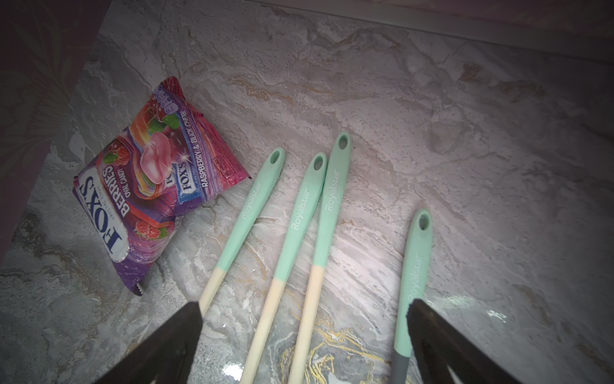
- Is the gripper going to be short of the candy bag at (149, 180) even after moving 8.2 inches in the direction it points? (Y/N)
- N
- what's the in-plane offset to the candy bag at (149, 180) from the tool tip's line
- Left by 5.3 inches, up by 0.4 inches
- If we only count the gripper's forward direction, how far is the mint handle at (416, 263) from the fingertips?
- 2.6 inches
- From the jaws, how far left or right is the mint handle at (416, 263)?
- Right by 3.5 inches
